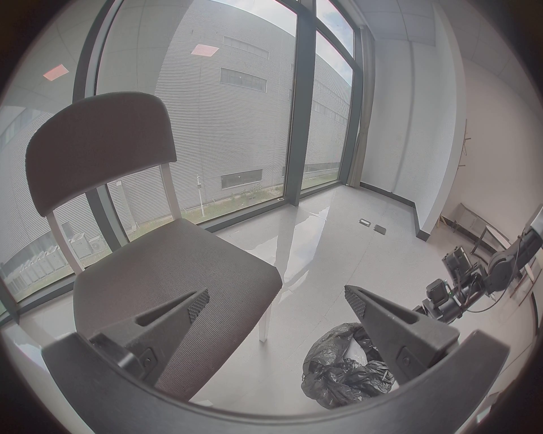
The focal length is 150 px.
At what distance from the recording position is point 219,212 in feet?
3.596

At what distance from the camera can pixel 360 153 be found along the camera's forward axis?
81.39 inches

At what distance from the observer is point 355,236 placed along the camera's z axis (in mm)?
1118

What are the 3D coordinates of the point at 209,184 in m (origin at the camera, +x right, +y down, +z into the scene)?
(-0.420, -0.230, 0.950)

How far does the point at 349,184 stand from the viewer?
234.4cm

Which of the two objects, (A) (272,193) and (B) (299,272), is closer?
(B) (299,272)

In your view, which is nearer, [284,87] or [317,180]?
[284,87]

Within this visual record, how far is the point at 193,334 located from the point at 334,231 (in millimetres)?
1194

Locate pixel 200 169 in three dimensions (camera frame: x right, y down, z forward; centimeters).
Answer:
(-44.8, -30.9, 86.1)

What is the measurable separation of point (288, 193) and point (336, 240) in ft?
2.290

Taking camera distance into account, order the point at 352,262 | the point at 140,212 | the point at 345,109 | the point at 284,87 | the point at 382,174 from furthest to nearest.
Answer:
the point at 382,174
the point at 345,109
the point at 284,87
the point at 352,262
the point at 140,212

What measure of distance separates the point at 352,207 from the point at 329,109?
1239 mm

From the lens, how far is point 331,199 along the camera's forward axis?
1.779 m

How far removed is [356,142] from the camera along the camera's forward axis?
80.24 inches

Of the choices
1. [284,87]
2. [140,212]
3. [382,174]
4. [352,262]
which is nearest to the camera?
[140,212]

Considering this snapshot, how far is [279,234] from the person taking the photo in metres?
1.092

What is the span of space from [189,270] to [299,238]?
2.957ft

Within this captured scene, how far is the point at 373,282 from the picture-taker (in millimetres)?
721

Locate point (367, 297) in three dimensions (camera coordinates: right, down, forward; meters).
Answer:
(0.057, 0.047, 0.070)

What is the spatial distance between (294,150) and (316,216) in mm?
651

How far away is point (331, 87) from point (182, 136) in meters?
1.788

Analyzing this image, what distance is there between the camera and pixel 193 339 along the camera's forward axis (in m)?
0.147

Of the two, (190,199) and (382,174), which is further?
(382,174)
